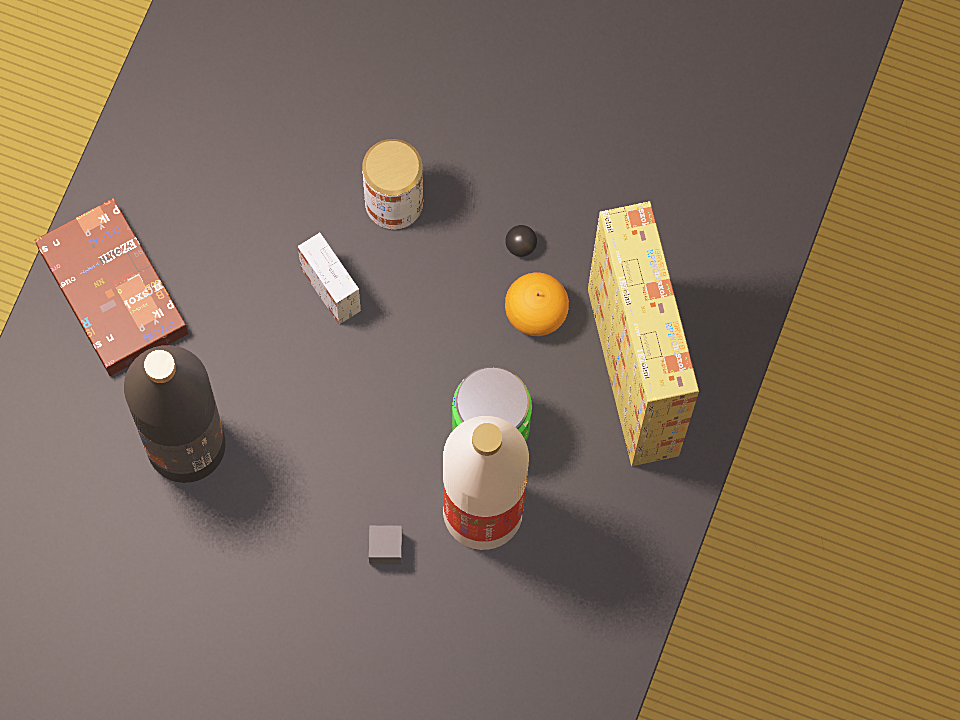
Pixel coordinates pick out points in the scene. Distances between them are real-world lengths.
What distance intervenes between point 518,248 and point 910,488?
3.472ft

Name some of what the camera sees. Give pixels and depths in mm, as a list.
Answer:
- ball (521,240): 3218 mm

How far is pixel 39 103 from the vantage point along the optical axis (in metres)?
4.212

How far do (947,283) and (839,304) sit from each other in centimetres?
16.1

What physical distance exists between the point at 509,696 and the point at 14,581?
21.81 inches

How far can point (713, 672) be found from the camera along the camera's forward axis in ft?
13.066

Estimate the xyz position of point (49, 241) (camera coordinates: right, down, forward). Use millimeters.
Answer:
(-481, -132, 3208)

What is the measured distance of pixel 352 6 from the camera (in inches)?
131.27

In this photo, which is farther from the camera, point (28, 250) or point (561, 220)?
point (28, 250)

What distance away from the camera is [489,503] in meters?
2.948

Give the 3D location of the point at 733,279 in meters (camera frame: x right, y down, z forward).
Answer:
(0.286, -0.091, 3.245)

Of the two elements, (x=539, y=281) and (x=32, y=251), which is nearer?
(x=539, y=281)

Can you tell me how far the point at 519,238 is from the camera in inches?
126.69

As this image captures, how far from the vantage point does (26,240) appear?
415.1cm

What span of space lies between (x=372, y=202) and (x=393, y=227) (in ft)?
0.205

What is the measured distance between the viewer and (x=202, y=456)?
309.3 centimetres

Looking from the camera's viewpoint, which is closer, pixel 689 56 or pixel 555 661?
pixel 555 661

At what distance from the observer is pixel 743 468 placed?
4.067 meters
